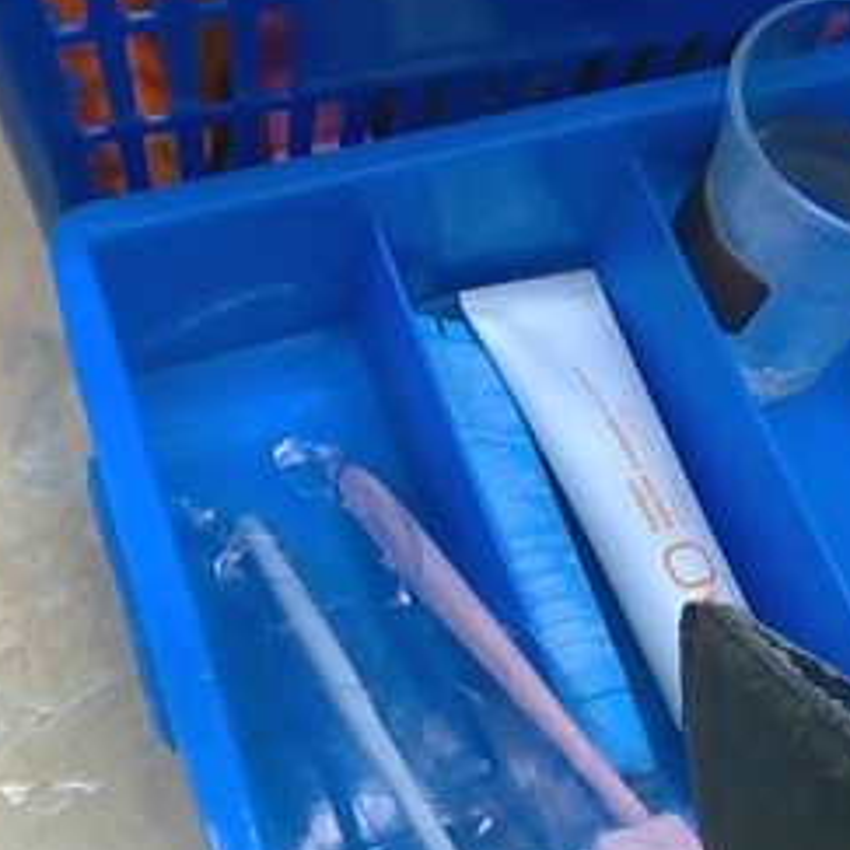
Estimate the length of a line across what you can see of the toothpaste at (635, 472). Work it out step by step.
Real size: about 3.6 cm
Opposite edges: (571, 506), (677, 451)
Apparent size = sqrt((677 - 571)^2 + (506 - 451)^2) = 119 px
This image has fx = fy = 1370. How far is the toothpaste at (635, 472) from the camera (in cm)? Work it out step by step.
Depth = focal length * real size / apparent size = 1370 * 3.6 / 119 = 41.4 cm
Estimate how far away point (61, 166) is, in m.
0.355
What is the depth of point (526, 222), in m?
0.414
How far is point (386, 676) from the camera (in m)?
0.384
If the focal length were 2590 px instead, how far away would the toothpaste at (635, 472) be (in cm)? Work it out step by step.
Depth = focal length * real size / apparent size = 2590 * 3.6 / 119 = 78.4 cm
